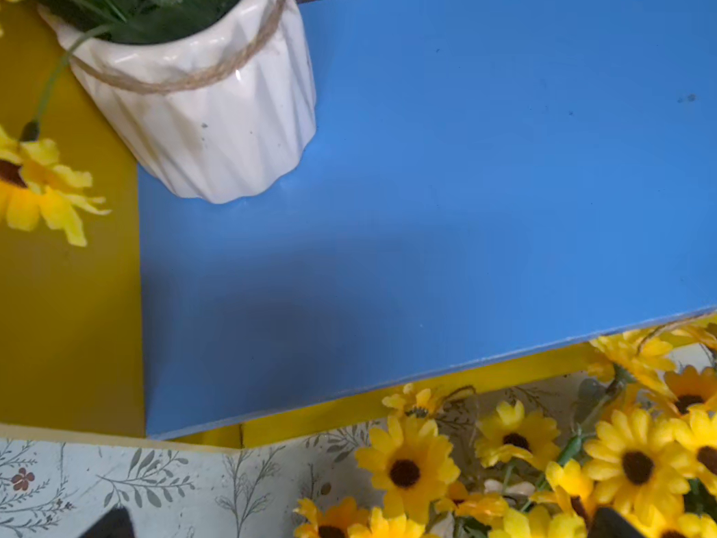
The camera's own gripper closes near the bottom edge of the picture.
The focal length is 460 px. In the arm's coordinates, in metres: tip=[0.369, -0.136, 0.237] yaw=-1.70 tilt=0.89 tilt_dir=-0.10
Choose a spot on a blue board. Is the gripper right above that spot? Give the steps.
Blue board: at (648, 128)
Spot straight below the gripper: (366, 511)
Gap right in the image ~ 0.136 m
Gap up in the image ~ 0.154 m
Image right, in the arm's axes = (cos(yaw), sin(yaw)) = (cos(-1.70), sin(-1.70)) = (-0.129, -0.992)
Image up, in the arm's axes = (-sin(yaw), cos(yaw)) = (0.992, -0.129)
Move = gap right * image right + gap up * image up = 0.136 * (-0.129, -0.992) + 0.154 * (0.992, -0.129) = (0.135, -0.155) m
Goal = tip + move = (0.369, -0.136) + (0.135, -0.155) = (0.504, -0.291) m
Length of the move = sqrt(0.135**2 + (-0.155)**2) = 0.206 m
Lined up (within 0.02 m)? 0.206 >= 0.02, so no
